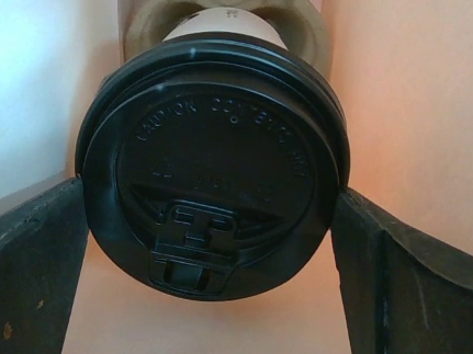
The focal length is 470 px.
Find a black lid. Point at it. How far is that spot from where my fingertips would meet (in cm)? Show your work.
Where the fingertips would meet: pixel (209, 191), depth: about 14.9 cm
Black lid: pixel (211, 161), depth: about 13.0 cm
Forward = object depth - fingertip depth = 13.0 - 14.9 = -1.9 cm
Right of the fingertips: about 0.1 cm
Down from the fingertips: about -1.0 cm
Straight-line distance = sqrt(forward^2 + right^2 + down^2) = sqrt((-1.9)^2 + 0.1^2 + (-1.0)^2) = 2.1 cm
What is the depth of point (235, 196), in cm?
13.3
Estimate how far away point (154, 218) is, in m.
0.137
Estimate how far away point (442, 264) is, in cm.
8.1
